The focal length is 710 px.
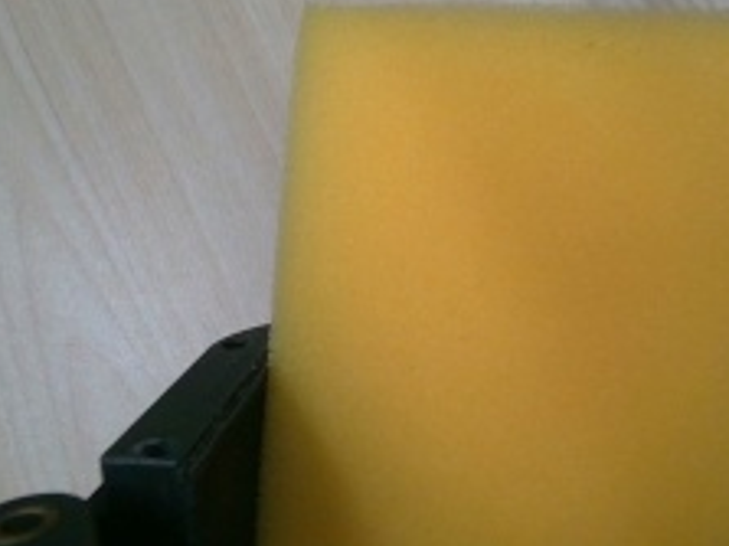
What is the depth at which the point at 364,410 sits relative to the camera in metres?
0.081

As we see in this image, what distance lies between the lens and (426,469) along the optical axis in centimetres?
7.9

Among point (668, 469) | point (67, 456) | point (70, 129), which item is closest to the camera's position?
point (668, 469)

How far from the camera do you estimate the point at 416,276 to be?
8.3 centimetres

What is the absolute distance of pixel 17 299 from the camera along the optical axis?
0.184 meters

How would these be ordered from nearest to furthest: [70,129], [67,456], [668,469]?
[668,469] → [67,456] → [70,129]

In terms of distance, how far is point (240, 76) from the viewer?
192 millimetres

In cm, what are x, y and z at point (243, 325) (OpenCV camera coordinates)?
(-2.8, 1.3, 17.3)

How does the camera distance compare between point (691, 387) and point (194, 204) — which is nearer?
point (691, 387)

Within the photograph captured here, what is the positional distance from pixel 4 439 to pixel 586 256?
0.150m

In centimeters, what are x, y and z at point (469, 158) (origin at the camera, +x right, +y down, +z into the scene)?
(1.3, -1.3, 8.4)

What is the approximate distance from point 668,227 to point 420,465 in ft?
0.130

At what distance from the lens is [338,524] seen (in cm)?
8.0

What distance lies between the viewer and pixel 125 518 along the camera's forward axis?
0.068 m

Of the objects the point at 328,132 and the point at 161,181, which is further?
the point at 161,181

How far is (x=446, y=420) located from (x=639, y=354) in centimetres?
2.3

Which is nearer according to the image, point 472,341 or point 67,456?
point 472,341

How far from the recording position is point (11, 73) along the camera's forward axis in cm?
20.3

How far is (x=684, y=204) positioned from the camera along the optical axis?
0.079m

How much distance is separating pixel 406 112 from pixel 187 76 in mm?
123

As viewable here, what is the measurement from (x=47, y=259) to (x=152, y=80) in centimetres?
5.3

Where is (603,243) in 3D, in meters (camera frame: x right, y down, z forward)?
(0.028, -0.003, 0.080)

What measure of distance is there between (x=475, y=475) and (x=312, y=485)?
1.9cm
